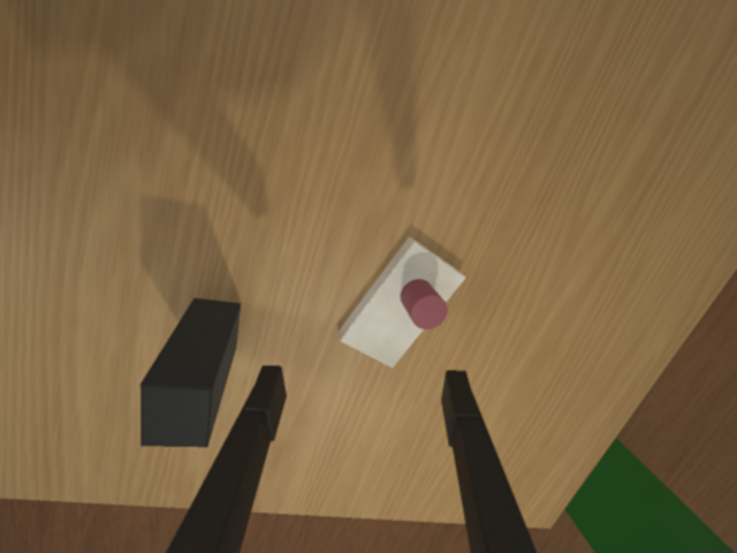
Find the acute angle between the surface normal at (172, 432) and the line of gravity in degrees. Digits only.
0
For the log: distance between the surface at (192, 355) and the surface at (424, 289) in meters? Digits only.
0.11
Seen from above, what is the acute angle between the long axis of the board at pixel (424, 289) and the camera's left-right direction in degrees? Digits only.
54
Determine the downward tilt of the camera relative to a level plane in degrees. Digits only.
65
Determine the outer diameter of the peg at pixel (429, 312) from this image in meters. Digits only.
0.02
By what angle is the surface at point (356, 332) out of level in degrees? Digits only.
1
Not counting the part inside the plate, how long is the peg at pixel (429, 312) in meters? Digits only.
0.02
